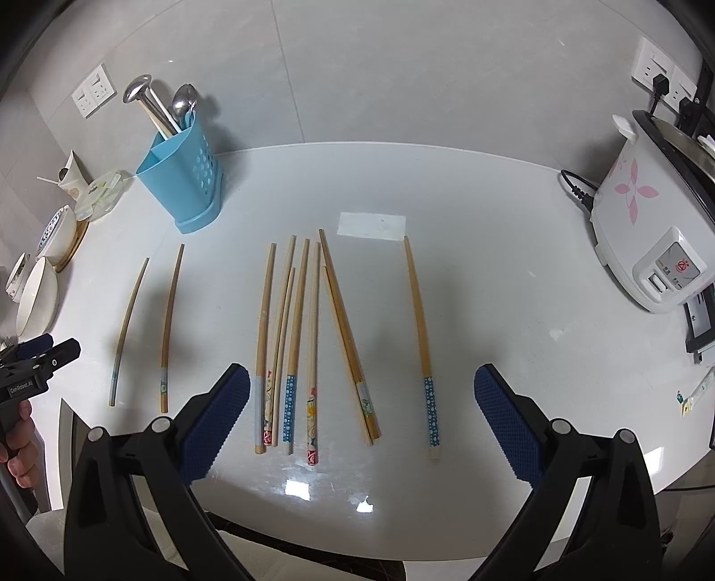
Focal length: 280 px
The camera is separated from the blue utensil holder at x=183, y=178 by 0.282 meters.
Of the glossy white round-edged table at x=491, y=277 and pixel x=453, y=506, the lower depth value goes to pixel x=453, y=506.
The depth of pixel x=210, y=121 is 0.375 meters.
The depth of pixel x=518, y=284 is 0.280 meters.
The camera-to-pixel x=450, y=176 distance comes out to 0.363 meters.
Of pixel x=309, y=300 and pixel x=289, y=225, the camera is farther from pixel x=289, y=225.
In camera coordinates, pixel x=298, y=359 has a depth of 0.260 meters.
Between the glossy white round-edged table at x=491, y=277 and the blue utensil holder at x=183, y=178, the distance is 0.402 meters.
